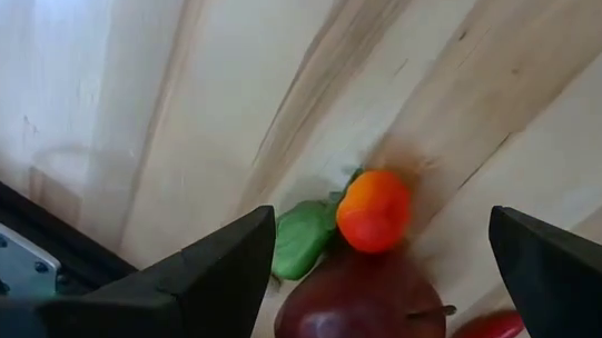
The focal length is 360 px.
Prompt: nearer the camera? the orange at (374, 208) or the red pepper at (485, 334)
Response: the orange

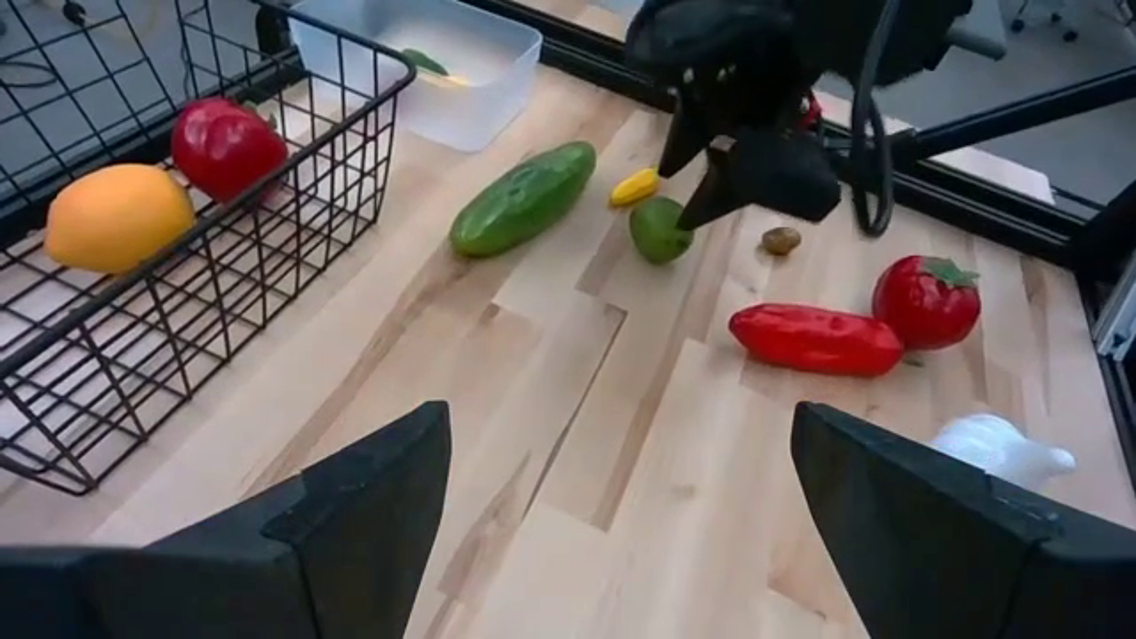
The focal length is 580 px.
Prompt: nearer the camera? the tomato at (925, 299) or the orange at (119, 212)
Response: the orange

